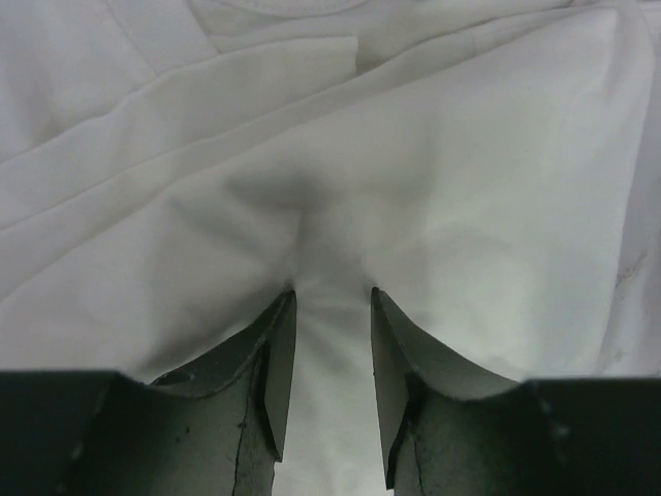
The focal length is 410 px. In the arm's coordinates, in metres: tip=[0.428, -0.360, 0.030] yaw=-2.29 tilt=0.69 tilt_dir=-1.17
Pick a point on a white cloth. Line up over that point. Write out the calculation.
White cloth: at (455, 176)
Where the gripper would land: (319, 286)
Error right in the picture ~ 0.056 m
Error up in the picture ~ 0.042 m
Picture right, in the arm's axes = (cos(yaw), sin(yaw)) = (cos(-2.29), sin(-2.29)) = (-0.659, -0.752)
Picture up, in the arm's axes = (-sin(yaw), cos(yaw)) = (0.752, -0.659)
Move = error right * picture right + error up * picture up = 0.056 * (-0.659, -0.752) + 0.042 * (0.752, -0.659) = (-0.005, -0.070) m
New position = tip + move = (0.428, -0.360) + (-0.005, -0.070) = (0.423, -0.430) m
Distance to move = sqrt((-0.005)**2 + (-0.070)**2) = 0.070 m
Lined up to begin with (within 0.02 m)? 0.070 >= 0.02, so no
